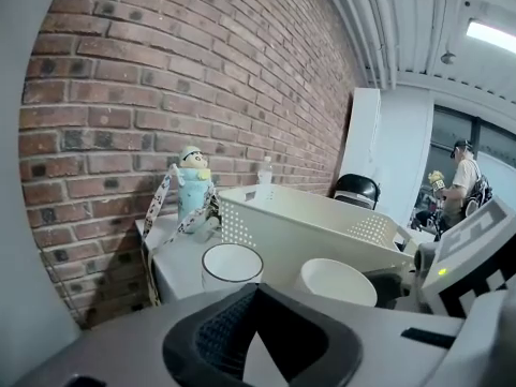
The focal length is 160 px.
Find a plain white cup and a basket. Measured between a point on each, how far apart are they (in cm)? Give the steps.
Plain white cup: pixel (230, 256), depth ≈ 21.6 cm
Basket: pixel (292, 226), depth ≈ 22.6 cm
Offset across the image ≈ 9.6 cm
Depth offset = 22.6 − 21.6 = 1.0 cm
Distance = √(offset across the image² + depth offset²) = √(9.6² + 1.0²) = 9.7 cm
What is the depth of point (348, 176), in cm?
150.6
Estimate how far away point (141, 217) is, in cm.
43.2
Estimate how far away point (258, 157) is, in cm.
72.7
